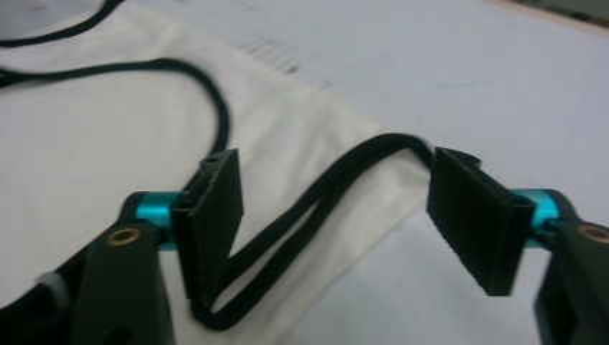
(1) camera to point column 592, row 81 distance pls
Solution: 25.4 cm
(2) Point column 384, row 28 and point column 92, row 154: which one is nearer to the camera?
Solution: point column 92, row 154
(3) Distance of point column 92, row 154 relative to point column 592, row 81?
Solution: 37.3 cm
